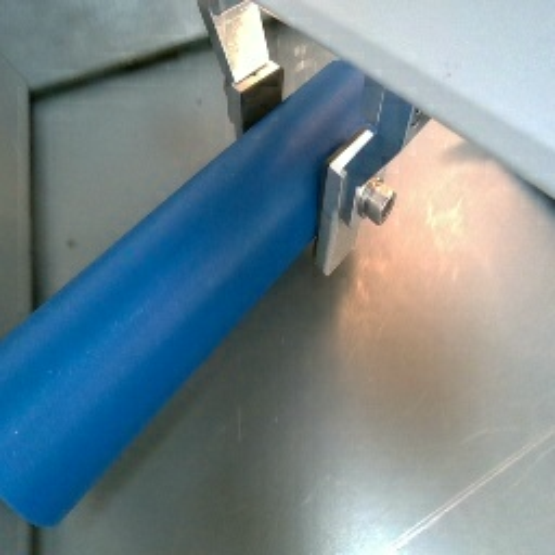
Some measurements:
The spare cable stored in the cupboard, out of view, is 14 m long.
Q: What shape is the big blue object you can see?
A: A long, rounded cylinder
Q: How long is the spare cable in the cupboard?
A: The spare cable is 14 m long.
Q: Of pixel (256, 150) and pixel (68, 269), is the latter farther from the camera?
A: yes
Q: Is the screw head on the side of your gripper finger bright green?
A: No, the screw head is silver and metallic.
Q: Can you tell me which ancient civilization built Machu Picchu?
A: The Inca
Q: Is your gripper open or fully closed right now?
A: It is partly open, with its fingers on either side of an object.
